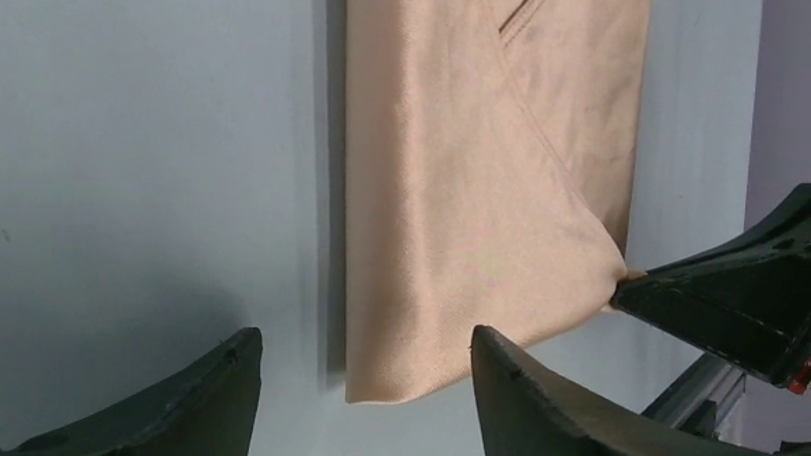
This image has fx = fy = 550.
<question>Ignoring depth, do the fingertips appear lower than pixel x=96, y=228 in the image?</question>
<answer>yes</answer>
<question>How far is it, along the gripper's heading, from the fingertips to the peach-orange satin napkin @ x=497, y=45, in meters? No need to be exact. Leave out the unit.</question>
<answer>0.11</answer>
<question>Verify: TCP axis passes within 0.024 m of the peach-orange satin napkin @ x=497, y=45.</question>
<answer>no</answer>
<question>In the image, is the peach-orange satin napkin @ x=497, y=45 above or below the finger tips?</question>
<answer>above</answer>
